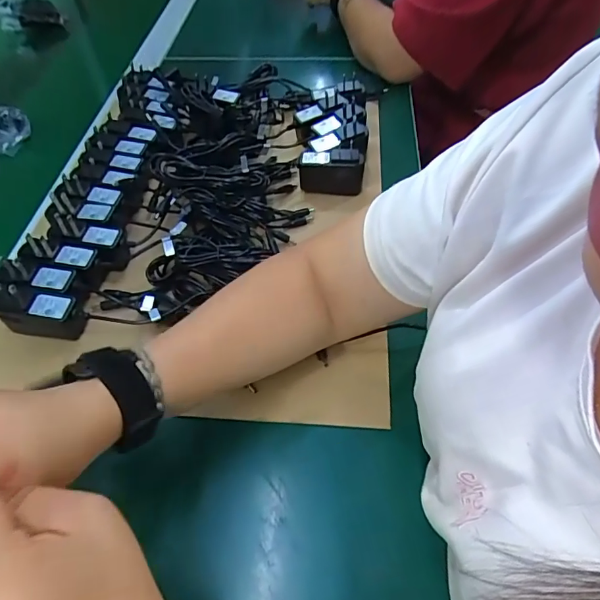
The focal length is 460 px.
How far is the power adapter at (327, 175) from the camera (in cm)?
53.0
